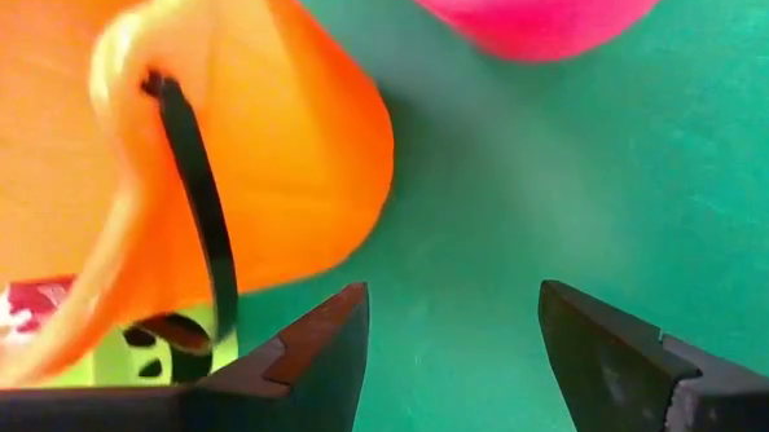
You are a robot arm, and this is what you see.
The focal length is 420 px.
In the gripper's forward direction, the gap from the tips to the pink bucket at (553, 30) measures 0.075 m.
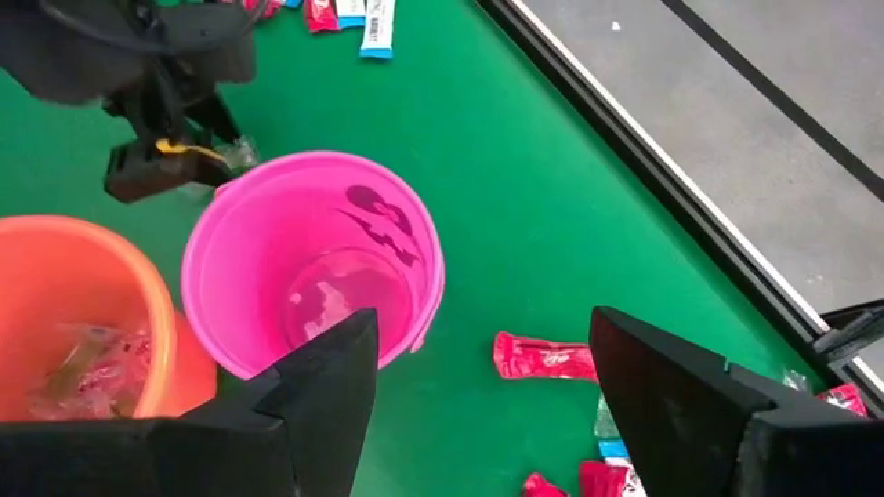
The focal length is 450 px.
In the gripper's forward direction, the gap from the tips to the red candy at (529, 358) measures 0.196 m.
